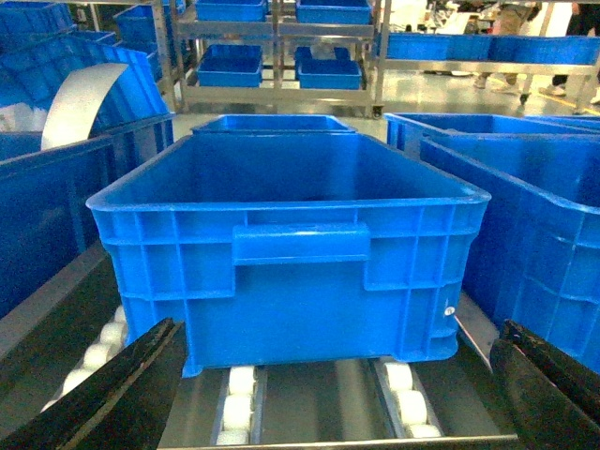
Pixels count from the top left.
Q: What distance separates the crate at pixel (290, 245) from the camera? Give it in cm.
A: 27.8
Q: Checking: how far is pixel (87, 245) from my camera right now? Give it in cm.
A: 57.0
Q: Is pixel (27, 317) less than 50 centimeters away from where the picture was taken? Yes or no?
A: yes
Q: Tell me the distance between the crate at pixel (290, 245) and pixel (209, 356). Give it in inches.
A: 5.4
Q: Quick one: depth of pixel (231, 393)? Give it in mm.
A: 337
